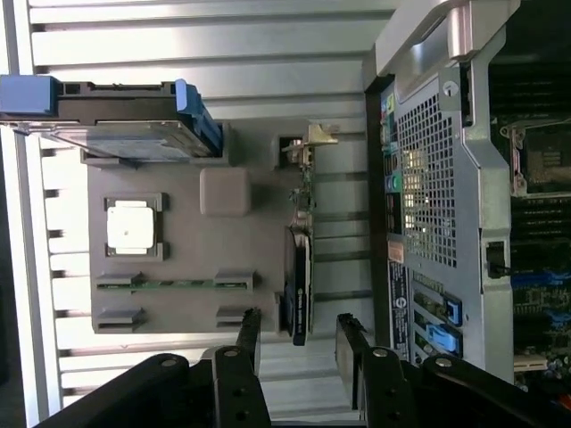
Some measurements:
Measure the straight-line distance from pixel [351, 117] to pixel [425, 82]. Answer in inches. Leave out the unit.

4.4

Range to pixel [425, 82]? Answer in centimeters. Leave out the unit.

24.1

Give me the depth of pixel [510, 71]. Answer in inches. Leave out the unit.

13.1

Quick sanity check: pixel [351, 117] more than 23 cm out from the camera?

yes

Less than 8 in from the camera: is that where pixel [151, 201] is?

no

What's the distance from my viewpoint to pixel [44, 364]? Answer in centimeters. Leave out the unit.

35.0

